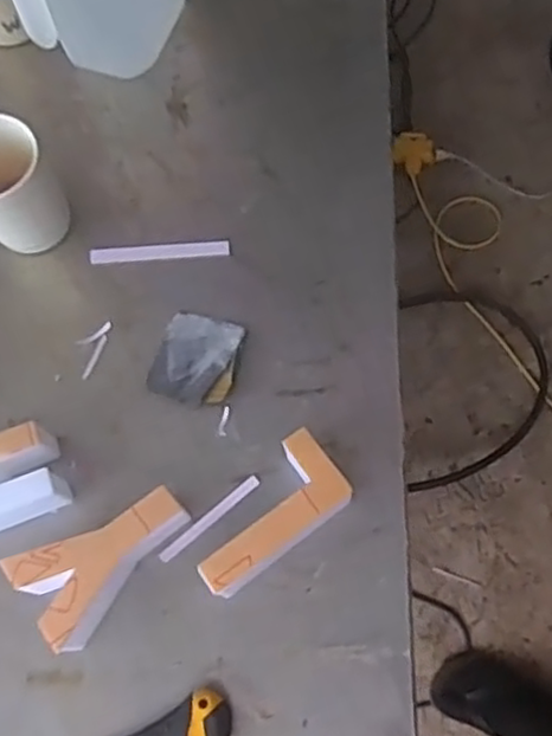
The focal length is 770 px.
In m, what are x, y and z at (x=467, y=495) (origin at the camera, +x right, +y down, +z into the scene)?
(0.330, 0.215, 1.278)

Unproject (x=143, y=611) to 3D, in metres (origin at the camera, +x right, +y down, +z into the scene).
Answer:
(-0.085, 0.163, 0.538)

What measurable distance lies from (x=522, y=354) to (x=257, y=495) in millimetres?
919

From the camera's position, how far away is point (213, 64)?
0.698m

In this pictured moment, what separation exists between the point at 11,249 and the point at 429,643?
0.914 m

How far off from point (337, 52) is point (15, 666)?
55.8cm

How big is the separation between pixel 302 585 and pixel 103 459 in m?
0.173

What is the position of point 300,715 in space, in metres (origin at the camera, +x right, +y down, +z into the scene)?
(0.019, 0.229, 0.513)

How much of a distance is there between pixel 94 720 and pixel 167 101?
49.0 cm

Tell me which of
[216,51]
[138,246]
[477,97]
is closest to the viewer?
[138,246]

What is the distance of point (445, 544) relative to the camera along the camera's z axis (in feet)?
4.139

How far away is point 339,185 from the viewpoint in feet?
2.091

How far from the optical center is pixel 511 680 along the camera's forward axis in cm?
118.3

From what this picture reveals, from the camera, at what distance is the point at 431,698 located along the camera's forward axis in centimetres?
116.9

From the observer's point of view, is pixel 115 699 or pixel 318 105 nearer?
pixel 115 699

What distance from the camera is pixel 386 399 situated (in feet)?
1.883

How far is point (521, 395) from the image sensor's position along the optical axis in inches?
52.33

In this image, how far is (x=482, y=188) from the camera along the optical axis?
1.448 metres

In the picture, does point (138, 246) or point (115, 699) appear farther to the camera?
point (138, 246)

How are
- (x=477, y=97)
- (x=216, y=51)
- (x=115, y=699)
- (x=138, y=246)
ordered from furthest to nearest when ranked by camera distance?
(x=477, y=97) > (x=216, y=51) > (x=138, y=246) > (x=115, y=699)

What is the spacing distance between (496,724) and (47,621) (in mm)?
896

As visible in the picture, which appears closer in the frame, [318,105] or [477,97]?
[318,105]

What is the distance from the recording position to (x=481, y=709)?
1168 mm
